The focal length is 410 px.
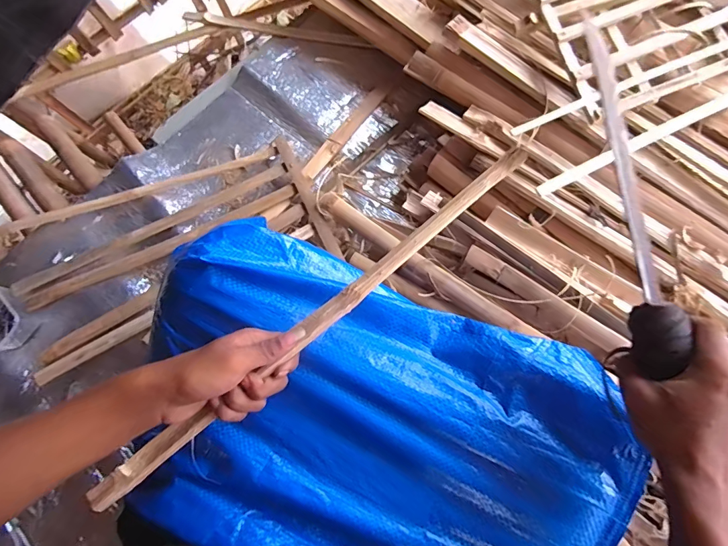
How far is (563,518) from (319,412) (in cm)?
24.8

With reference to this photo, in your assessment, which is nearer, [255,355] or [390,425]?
[255,355]

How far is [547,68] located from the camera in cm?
58.8

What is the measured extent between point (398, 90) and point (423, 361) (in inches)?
22.04

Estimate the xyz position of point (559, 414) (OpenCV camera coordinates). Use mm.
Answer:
(189, 137, 395)

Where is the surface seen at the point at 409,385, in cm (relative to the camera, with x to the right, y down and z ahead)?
(4.4, 10.9, 39.9)

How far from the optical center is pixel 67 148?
72.9cm

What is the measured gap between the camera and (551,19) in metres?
0.579

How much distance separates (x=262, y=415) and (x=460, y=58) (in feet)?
1.964

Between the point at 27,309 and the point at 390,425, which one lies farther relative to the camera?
the point at 27,309

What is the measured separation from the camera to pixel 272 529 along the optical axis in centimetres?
39.4

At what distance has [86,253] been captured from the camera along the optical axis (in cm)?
67.2

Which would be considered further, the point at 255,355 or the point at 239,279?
the point at 239,279

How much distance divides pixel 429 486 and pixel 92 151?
144.0 centimetres

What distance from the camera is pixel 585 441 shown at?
0.387 m

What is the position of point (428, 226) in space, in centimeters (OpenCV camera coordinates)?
(6.2, -4.5, 39.5)

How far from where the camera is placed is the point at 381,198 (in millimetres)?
728

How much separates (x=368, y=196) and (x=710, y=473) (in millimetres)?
571

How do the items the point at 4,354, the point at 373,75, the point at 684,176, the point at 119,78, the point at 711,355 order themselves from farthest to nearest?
the point at 119,78 > the point at 373,75 > the point at 4,354 > the point at 684,176 > the point at 711,355

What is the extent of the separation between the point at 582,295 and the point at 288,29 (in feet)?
2.443

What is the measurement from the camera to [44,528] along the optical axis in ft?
1.855

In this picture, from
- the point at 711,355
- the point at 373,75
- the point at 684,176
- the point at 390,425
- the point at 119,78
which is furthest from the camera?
the point at 119,78

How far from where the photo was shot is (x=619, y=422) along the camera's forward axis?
38.1cm
